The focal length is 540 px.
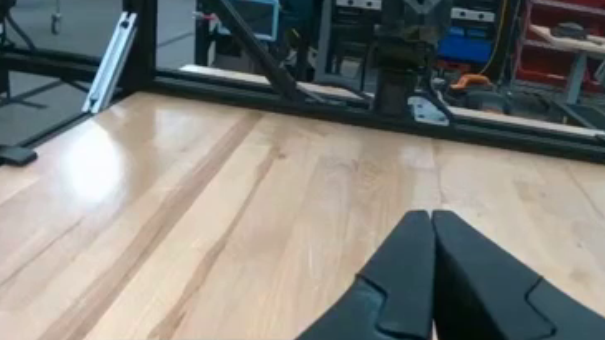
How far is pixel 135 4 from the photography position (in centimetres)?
73.8

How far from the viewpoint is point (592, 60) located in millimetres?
3369

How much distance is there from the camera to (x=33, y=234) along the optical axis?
435mm

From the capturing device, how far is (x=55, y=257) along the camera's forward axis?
410mm

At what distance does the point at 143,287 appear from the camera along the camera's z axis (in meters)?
0.386

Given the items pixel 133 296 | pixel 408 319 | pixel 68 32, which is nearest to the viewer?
pixel 408 319

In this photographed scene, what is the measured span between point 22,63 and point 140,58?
0.581 ft

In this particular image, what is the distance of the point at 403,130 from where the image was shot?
2.446ft

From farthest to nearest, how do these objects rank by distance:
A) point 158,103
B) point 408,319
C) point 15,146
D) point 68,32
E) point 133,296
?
point 68,32
point 158,103
point 15,146
point 133,296
point 408,319

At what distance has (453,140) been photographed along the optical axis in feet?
2.426

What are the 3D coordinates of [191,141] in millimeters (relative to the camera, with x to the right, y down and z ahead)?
(-125, -33, 641)

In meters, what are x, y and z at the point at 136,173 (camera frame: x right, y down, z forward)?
(-0.158, 0.002, 0.550)

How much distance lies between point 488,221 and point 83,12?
4883mm

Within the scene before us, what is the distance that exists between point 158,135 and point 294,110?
7.84 inches

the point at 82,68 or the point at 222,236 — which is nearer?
the point at 222,236

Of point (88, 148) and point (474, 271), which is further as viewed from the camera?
point (88, 148)

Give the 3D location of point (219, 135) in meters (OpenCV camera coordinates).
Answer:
(-0.097, -0.043, 0.667)

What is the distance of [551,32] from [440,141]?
9.522 feet

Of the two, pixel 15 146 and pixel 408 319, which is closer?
pixel 408 319

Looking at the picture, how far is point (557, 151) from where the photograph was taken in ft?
2.364

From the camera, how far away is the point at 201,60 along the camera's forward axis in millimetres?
2968

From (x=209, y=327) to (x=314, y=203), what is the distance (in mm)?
194

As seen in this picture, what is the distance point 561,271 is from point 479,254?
1.389ft
